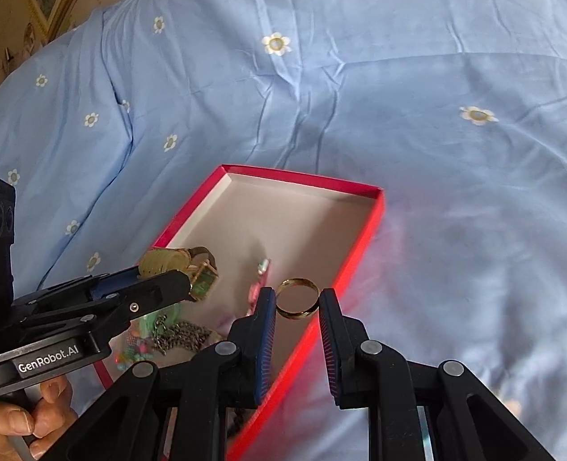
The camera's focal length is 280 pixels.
As the crow flies, the surface at (x=220, y=346) to the surface at (x=456, y=276) is 169 millimeters.
As the crow flies, the surface at (x=137, y=187) to the surface at (x=200, y=232) is 314 millimeters.
As the crow flies, the surface at (x=74, y=114) to the surface at (x=277, y=334) is 857 millimeters.
From the viewpoint of this photo, the surface at (x=277, y=334) is 201 millimeters away.
The surface at (x=74, y=114) is at a depth of 598 millimeters.
Of the surface at (x=137, y=187) and the surface at (x=200, y=232), the lower depth value goes to the surface at (x=200, y=232).
The picture puts the surface at (x=415, y=96) at a depth of 300 millimeters.
